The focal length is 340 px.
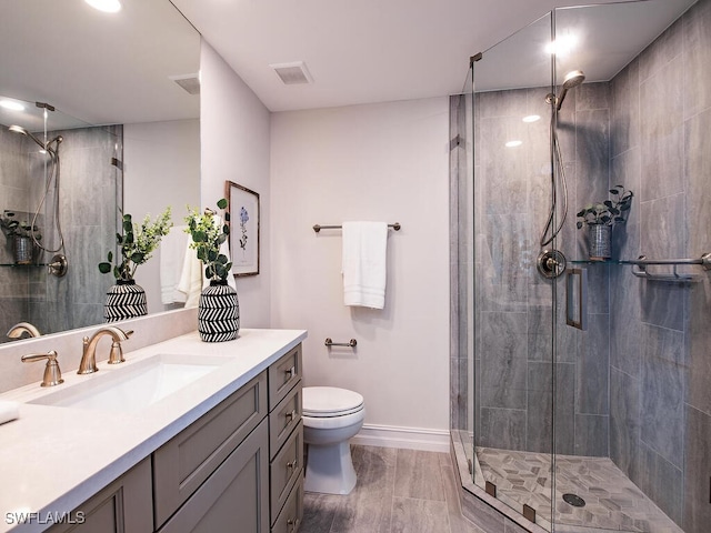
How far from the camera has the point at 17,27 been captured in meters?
0.94

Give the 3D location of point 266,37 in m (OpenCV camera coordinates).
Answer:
(-0.44, -1.13, 1.65)

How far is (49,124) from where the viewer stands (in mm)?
998

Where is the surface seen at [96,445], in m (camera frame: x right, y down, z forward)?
(-0.48, 0.33, 0.62)

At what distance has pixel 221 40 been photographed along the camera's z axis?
1683 millimetres

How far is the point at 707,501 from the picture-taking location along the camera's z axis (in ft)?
4.44

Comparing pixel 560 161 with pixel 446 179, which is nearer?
pixel 560 161

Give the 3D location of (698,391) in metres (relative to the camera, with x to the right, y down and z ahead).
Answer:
(1.45, 0.53, 1.42)

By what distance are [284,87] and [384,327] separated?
1.70 meters

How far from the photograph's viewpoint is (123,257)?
4.17 ft

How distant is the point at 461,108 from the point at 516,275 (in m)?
1.15

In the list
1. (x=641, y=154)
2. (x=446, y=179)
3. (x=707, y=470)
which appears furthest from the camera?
(x=446, y=179)

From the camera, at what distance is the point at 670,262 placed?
61.2 inches

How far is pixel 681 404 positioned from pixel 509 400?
75 cm

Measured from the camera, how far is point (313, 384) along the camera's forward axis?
2451 mm

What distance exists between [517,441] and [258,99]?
271cm

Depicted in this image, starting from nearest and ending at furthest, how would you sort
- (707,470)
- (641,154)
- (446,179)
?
1. (707,470)
2. (641,154)
3. (446,179)

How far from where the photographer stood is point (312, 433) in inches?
69.8

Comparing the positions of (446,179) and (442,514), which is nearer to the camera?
(442,514)

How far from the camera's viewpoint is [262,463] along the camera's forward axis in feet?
3.83

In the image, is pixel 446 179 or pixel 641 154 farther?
pixel 446 179

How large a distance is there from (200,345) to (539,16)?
211 cm

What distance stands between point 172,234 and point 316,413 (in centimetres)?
114
